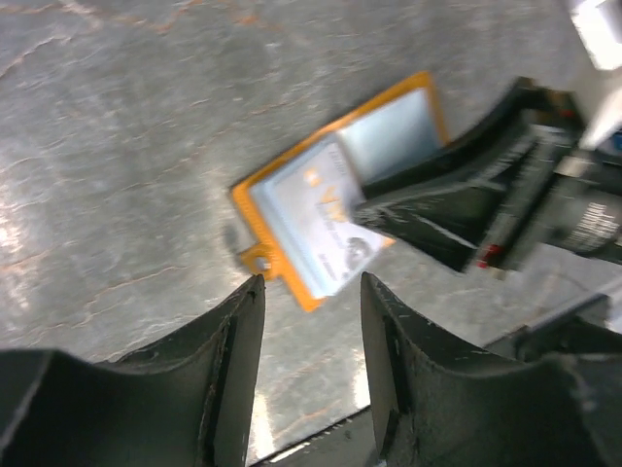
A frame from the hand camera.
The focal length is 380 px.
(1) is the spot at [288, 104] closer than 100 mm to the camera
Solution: no
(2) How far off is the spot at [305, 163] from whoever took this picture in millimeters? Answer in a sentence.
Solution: The camera is separated from the spot at [305, 163] by 240 mm.
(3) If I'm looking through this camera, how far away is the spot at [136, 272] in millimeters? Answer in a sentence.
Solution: Relative to the camera, the spot at [136, 272] sits at a depth of 213 mm.
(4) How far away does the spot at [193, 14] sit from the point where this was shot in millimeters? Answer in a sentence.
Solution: In this image, the depth of the spot at [193, 14] is roughly 204 mm.
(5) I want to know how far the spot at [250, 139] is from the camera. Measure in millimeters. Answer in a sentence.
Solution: The camera's distance to the spot at [250, 139] comes out to 232 mm.
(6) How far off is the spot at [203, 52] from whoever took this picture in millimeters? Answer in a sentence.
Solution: In this image, the depth of the spot at [203, 52] is roughly 210 mm.
